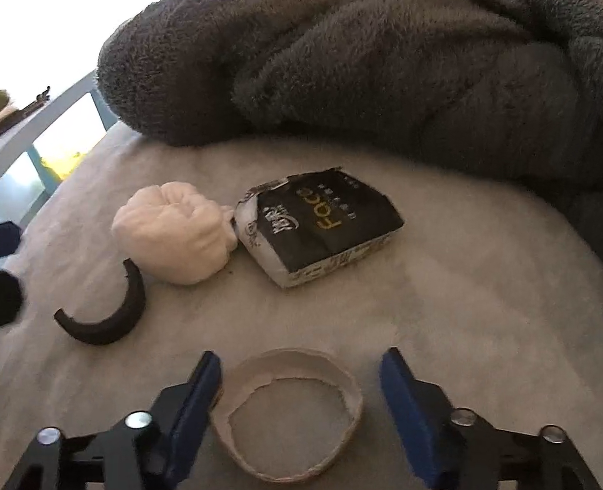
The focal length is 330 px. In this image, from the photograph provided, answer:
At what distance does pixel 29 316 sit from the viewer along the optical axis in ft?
0.454

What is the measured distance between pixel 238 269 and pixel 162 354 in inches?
2.18

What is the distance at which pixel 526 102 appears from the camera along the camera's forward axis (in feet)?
0.487

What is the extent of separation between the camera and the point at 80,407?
10.7cm

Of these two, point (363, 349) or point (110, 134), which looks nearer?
point (363, 349)

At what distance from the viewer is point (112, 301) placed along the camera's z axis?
0.146m

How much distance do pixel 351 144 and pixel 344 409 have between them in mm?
180

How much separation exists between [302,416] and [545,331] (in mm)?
123

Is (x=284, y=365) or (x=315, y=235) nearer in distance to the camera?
(x=284, y=365)

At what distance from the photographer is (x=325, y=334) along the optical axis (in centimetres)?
13.3

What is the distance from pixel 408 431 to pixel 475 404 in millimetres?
48

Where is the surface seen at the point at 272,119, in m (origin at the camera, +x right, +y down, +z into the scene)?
(-0.019, -0.084, 0.207)

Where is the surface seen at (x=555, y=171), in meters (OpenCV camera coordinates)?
(0.163, -0.051, 0.161)

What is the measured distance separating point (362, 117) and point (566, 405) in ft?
0.612

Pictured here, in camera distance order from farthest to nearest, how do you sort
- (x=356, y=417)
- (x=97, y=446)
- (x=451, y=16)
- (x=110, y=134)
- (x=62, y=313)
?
(x=110, y=134)
(x=451, y=16)
(x=62, y=313)
(x=356, y=417)
(x=97, y=446)

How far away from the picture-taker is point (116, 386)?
0.377 feet

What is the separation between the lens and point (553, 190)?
175mm

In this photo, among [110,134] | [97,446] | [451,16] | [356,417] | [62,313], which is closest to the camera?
[97,446]

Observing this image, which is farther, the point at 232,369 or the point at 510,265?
the point at 510,265

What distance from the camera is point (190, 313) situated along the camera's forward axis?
0.142 m

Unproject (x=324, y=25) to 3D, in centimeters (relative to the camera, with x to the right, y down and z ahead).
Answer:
(1.3, -13.1, 16.3)

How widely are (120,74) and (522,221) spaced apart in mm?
292

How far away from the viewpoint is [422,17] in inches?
5.84
